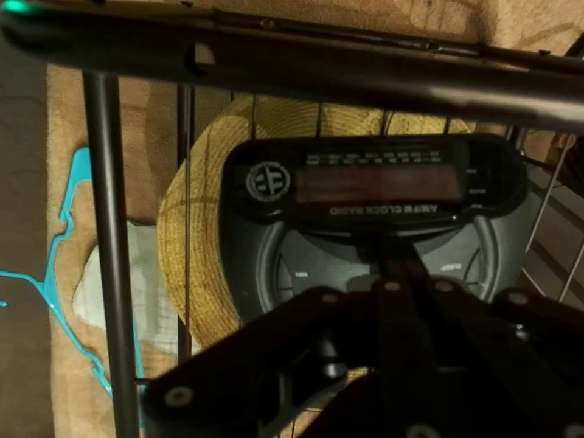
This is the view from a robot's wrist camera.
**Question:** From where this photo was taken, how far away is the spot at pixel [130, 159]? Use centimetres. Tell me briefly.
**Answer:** About 54.1 centimeters from the camera.

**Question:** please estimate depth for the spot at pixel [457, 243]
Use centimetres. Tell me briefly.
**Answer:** Estimated at 18.3 centimeters.

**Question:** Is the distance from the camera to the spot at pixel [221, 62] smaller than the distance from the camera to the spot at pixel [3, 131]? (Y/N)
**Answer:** Y

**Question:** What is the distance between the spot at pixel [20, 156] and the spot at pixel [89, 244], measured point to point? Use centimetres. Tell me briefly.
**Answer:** About 98.0 centimeters, straight-line.

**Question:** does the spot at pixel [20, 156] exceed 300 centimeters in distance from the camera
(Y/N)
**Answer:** N

